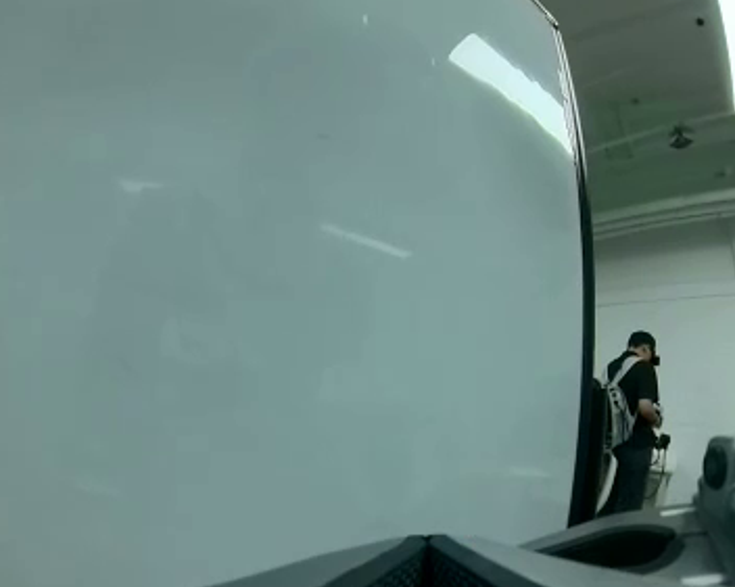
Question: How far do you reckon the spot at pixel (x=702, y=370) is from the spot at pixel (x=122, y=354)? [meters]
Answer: Approximately 3.286 meters

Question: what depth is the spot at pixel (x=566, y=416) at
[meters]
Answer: Approximately 0.212 meters

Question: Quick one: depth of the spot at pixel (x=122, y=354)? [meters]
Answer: Approximately 0.098 meters

